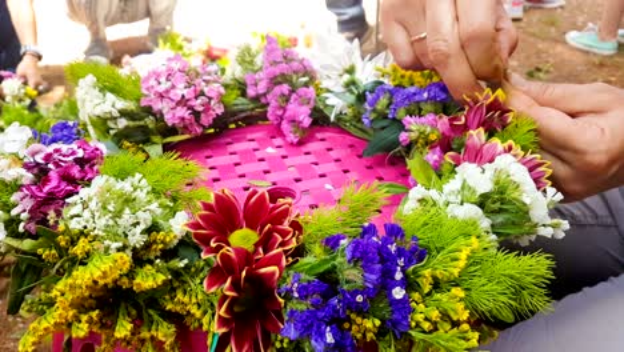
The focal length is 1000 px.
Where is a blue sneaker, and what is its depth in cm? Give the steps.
Pixel: (591, 42)
Opposite edges: (566, 34), (616, 50)
Size in pixels = √((616 − 566)² + (50 − 34)²) = 52 px
True size ≈ 21.0 cm
Distance from the camera = focal length × true size / size in pixels = 1000 × 21.0 / 52 = 403.8 cm
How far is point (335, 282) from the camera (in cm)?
135.6
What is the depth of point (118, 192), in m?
1.387
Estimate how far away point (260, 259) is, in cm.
132.4
